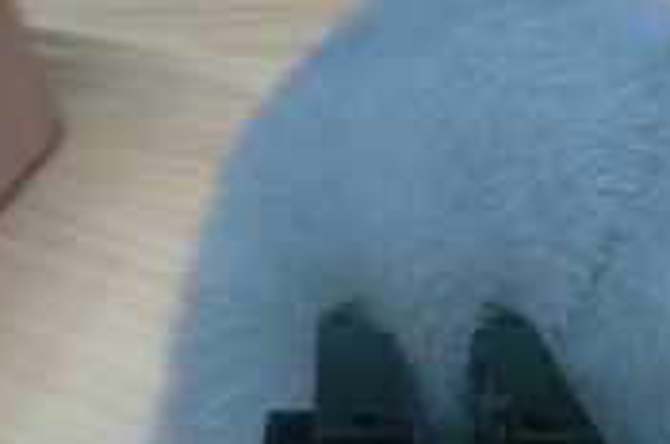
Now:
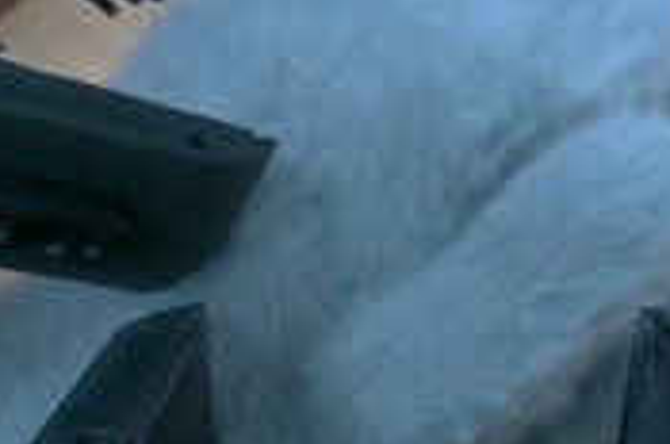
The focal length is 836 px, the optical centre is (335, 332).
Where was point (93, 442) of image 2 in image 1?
on the gripper
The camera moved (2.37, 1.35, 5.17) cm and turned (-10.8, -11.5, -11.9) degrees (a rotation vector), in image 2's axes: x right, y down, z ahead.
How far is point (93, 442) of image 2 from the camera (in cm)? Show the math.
Match in image 1: it moves with the camera, so can't triangulate
Depth by eye ≈ 6.9 cm
